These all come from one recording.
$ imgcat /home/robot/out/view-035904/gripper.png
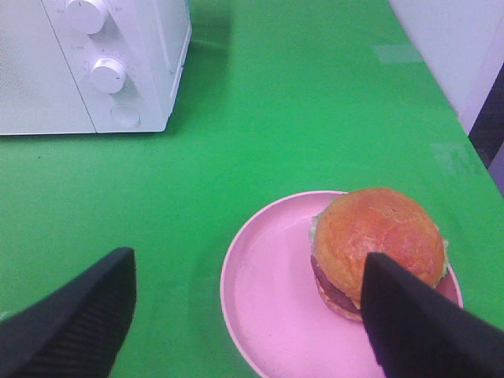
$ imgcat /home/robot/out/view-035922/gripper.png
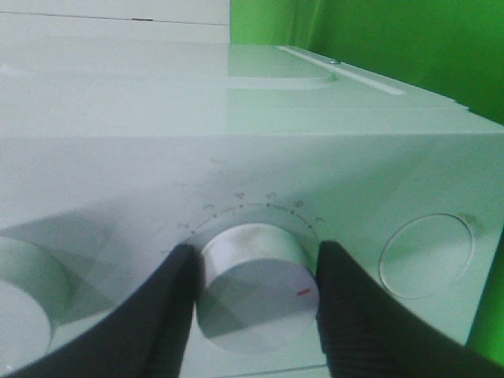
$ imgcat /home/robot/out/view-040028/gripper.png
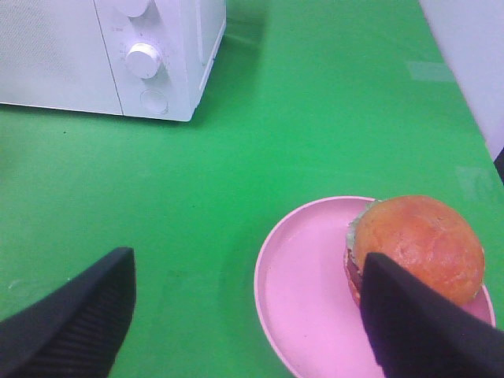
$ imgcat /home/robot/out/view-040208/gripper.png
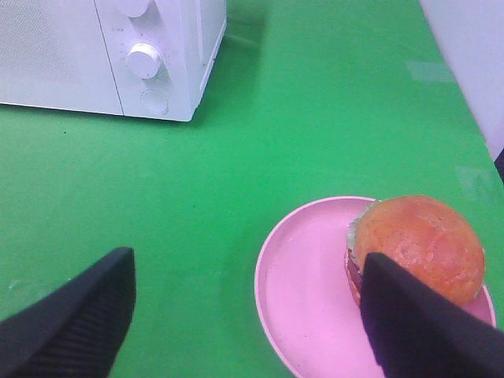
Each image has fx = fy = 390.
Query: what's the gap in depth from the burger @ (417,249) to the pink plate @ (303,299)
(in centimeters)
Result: Relative to the burger @ (417,249), the pink plate @ (303,299) is further back by 8.4cm.
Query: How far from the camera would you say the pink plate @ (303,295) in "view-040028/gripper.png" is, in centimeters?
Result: The depth of the pink plate @ (303,295) in "view-040028/gripper.png" is 37.3cm.
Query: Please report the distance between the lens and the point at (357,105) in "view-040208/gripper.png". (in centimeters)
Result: Measured from the camera, the point at (357,105) in "view-040208/gripper.png" is 57.3cm away.
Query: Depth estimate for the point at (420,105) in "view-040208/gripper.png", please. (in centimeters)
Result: From the lens, the point at (420,105) in "view-040208/gripper.png" is about 57.7cm away.
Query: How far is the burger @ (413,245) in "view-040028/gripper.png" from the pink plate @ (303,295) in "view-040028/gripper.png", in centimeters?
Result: The distance of the burger @ (413,245) in "view-040028/gripper.png" from the pink plate @ (303,295) in "view-040028/gripper.png" is about 12.6cm.
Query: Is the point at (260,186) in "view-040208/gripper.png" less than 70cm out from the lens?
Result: Yes
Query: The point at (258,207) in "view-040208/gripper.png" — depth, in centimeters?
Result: The camera sees the point at (258,207) in "view-040208/gripper.png" at a depth of 44.5cm.
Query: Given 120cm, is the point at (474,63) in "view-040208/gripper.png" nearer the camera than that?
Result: Yes
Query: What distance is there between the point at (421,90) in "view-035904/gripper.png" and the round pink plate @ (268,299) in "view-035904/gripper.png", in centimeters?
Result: The actual distance between the point at (421,90) in "view-035904/gripper.png" and the round pink plate @ (268,299) in "view-035904/gripper.png" is close to 39.8cm.
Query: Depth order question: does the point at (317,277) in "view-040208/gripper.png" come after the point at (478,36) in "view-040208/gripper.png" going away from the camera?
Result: No
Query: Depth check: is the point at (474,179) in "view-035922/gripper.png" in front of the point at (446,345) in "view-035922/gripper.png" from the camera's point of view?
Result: No
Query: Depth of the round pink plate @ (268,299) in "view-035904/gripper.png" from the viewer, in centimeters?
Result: The camera depth at the round pink plate @ (268,299) in "view-035904/gripper.png" is 37.3cm.
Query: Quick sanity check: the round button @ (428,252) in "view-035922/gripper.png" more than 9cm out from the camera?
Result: Yes
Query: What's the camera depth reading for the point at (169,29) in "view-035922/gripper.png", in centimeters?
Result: Measured from the camera, the point at (169,29) in "view-035922/gripper.png" is 73.7cm away.
